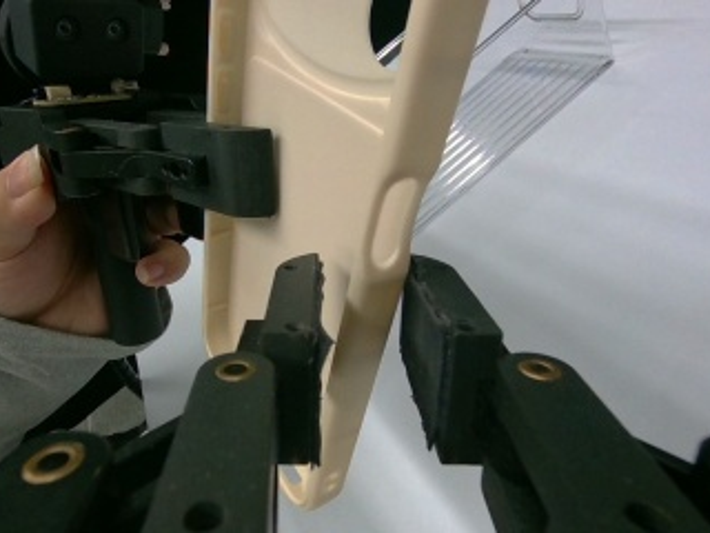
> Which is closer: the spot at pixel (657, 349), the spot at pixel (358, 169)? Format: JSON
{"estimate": "spot at pixel (358, 169)"}
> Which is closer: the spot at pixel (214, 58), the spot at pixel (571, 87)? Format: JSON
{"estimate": "spot at pixel (214, 58)"}
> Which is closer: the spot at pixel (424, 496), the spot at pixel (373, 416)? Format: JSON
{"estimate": "spot at pixel (424, 496)"}
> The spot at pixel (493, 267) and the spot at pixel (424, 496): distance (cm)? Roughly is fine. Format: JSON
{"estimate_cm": 12}
